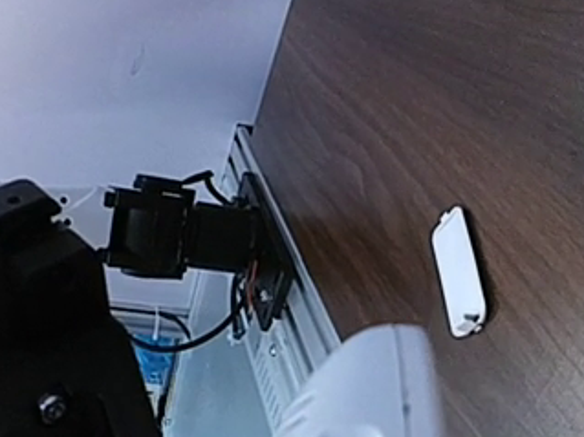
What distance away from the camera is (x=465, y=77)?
1.005 feet

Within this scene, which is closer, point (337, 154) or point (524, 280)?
point (524, 280)

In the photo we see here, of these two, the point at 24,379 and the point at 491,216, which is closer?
the point at 24,379

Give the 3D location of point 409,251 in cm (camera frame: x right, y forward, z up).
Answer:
(6.4, 33.7, -1.8)

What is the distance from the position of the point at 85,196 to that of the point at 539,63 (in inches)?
14.76

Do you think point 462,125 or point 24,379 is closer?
point 24,379

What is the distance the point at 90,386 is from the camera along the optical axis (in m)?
0.120

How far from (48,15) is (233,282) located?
0.364m

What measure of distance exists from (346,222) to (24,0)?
1.517ft

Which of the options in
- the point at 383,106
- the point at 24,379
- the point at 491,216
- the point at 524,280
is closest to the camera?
the point at 24,379

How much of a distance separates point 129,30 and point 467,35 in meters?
0.460

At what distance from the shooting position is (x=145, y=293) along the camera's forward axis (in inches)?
32.45

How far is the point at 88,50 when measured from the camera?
0.663 metres

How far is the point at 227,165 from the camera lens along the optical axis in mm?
767

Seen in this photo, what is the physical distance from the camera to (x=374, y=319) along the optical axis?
1.188ft

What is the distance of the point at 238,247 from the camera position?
57.0 cm

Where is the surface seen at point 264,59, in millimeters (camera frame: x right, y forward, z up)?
(-32, 705, 184)

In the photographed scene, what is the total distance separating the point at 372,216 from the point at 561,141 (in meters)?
0.166

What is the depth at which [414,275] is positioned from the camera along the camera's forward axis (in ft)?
1.074

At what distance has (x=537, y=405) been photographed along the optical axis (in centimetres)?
22.1

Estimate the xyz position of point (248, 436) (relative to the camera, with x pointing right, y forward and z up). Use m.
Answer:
(-0.041, 0.544, -0.198)

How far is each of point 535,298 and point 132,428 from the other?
0.176m

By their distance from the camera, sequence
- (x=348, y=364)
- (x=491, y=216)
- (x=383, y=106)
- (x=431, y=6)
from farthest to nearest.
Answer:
(x=383, y=106) → (x=431, y=6) → (x=491, y=216) → (x=348, y=364)
